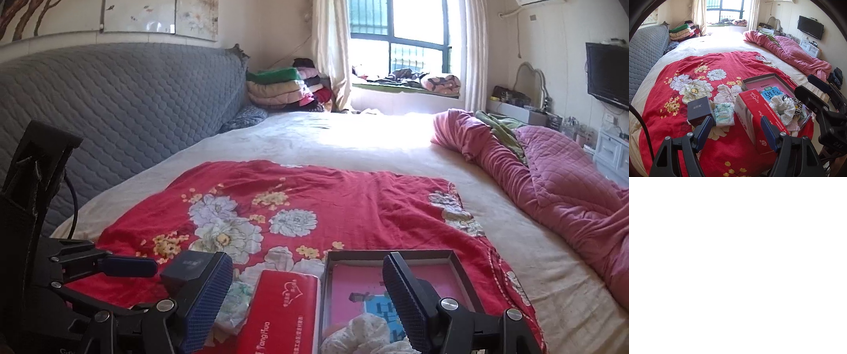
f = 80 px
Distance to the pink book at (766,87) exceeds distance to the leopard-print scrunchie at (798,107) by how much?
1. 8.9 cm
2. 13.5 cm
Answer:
2. 13.5 cm
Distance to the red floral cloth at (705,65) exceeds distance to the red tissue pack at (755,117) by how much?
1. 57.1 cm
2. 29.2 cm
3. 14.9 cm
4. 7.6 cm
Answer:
2. 29.2 cm
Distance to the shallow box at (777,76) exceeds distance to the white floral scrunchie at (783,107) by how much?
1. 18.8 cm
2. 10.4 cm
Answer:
1. 18.8 cm
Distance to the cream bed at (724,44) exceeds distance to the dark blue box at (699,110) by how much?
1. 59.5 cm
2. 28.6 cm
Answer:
1. 59.5 cm
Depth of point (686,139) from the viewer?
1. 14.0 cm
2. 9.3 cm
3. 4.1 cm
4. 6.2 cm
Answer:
4. 6.2 cm
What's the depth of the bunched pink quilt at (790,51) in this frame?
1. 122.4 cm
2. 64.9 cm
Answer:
2. 64.9 cm
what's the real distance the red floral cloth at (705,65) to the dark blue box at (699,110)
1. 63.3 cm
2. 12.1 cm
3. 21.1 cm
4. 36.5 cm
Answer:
4. 36.5 cm
